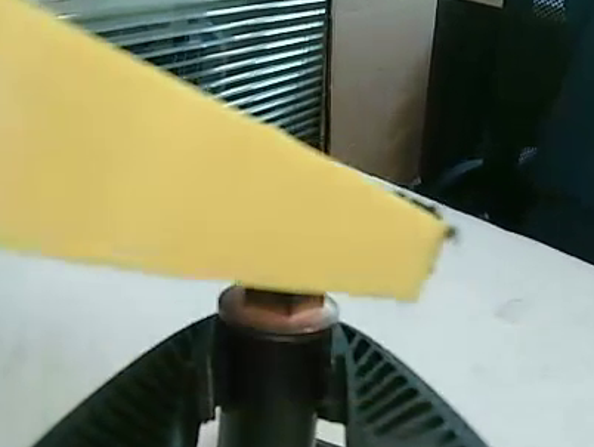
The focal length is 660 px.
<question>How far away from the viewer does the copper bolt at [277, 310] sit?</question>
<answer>It's about 0.120 m away.</answer>
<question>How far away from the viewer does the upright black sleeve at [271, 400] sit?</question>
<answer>It's about 0.121 m away.</answer>
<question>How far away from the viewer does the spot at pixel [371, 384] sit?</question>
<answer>It's about 0.110 m away.</answer>
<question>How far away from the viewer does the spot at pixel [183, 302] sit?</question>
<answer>It's about 0.362 m away.</answer>
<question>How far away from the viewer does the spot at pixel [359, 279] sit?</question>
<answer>It's about 0.121 m away.</answer>
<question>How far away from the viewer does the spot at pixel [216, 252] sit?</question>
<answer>It's about 0.098 m away.</answer>
